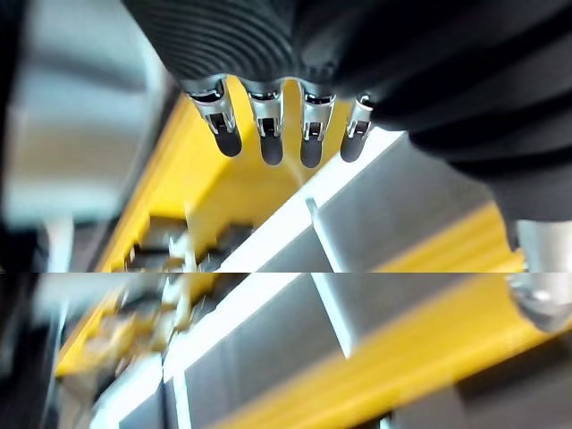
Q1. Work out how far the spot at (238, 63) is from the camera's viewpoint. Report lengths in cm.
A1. 7.0 centimeters

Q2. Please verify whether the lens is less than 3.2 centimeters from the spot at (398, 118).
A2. no

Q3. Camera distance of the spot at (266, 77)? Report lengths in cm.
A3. 7.5 centimeters

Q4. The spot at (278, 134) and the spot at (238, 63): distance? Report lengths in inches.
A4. 3.1 inches

